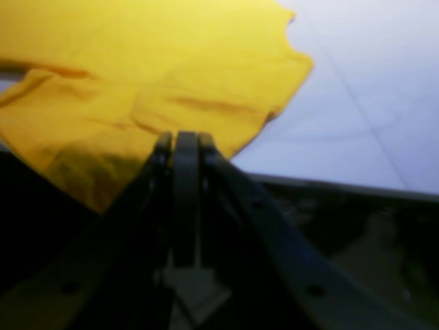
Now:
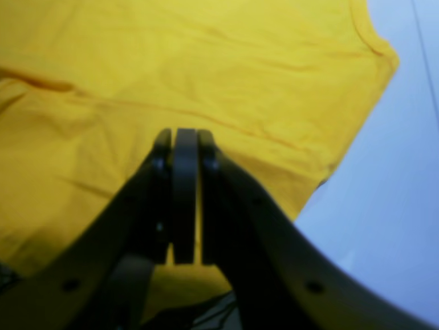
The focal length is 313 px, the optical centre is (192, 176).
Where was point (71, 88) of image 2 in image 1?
[86, 74]
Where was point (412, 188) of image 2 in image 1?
[337, 121]
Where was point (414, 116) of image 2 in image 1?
[332, 88]
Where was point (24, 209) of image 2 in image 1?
[58, 133]
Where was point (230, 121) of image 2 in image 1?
[201, 89]
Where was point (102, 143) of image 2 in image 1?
[111, 100]
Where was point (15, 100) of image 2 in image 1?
[47, 78]
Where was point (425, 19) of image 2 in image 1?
[329, 44]
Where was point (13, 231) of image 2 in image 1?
[50, 145]
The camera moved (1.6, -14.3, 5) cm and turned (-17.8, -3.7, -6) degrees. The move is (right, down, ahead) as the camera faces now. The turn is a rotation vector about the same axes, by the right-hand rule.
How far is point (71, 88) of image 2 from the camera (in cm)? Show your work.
In image 1: (86, 74)
Lens distortion: small
With the camera's turn undone = (86, 74) rotated by (17.8, 3.7, 6) degrees = (110, -58)
Shift in y = -58 - 88 = -146 px
Pixels from centre = -58 - 176 = -234 px
Depth = (focal length * move down - pixels from centre * move ahead) / shift = (313 * (-14.3) - (-234) * 5) / (-146) = (-4475.9 - (-1170)) / (-146) = -3305.9 / (-146) = 22.6 cm
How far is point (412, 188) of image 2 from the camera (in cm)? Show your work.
In image 1: (337, 121)
Lens distortion: small
With the camera's turn undone = (337, 121) rotated by (17.8, 3.7, 6) degrees = (391, 27)
Shift in y = 27 - 188 = -161 px
Pixels from centre = 27 - 176 = -149 px
Depth = (focal length * move down - pixels from centre * move ahead) / shift = (313 * (-14.3) - (-149) * 5) / (-161) = (-4475.9 - (-745)) / (-161) = -3730.9 / (-161) = 23.2 cm
